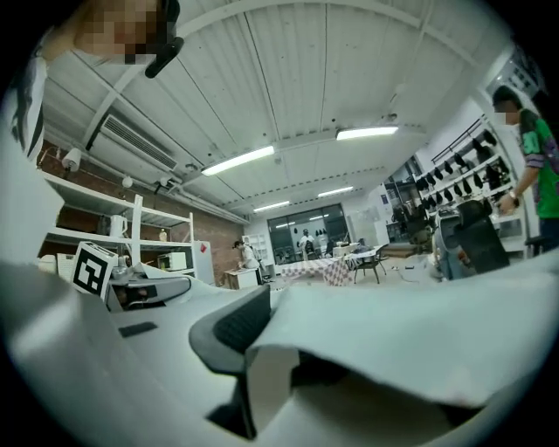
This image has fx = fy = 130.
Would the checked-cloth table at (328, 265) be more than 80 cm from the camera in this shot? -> Yes.
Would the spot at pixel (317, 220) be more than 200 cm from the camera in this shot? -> Yes.
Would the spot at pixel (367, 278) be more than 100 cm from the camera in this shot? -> Yes.
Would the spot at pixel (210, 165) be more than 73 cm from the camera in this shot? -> Yes.
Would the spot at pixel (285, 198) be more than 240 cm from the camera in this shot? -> Yes.
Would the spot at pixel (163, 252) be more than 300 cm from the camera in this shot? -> No.
